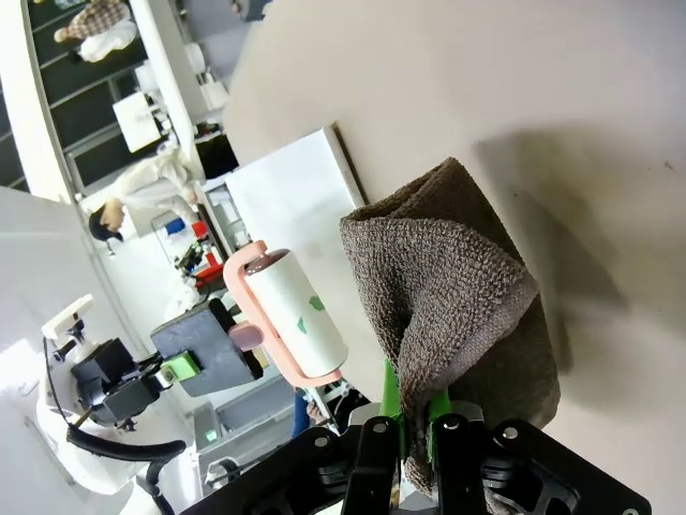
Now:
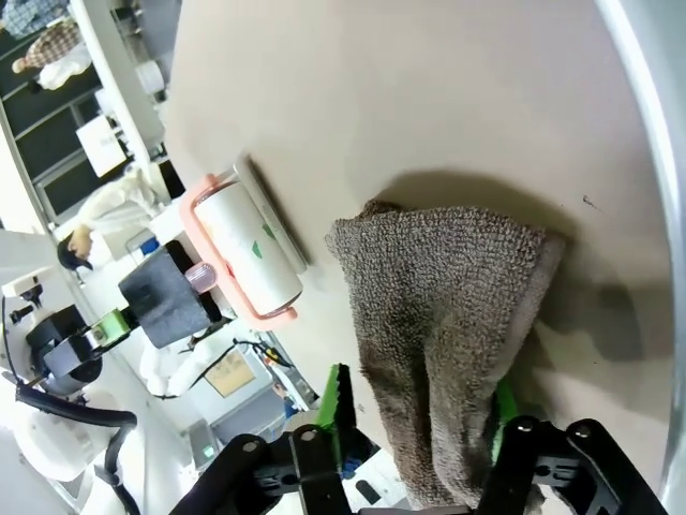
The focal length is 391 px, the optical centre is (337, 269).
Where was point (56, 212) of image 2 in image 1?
[84, 183]
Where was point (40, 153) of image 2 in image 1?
[74, 124]
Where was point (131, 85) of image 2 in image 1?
[180, 64]
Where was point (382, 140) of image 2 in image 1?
[497, 109]
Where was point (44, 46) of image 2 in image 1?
[88, 18]
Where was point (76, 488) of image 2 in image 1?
hidden
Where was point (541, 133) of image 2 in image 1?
[637, 111]
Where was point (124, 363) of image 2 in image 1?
[138, 339]
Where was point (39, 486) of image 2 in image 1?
[39, 450]
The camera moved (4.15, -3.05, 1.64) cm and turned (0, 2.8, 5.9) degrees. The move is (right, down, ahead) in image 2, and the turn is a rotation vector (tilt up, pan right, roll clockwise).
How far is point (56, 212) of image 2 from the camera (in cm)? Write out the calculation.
Same point in image 1: (84, 183)
Lens distortion: too large to triangulate
Estimated depth: about 490.4 cm
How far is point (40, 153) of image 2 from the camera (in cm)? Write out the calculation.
Same point in image 1: (74, 124)
Lens distortion: too large to triangulate
Estimated depth: about 452.8 cm
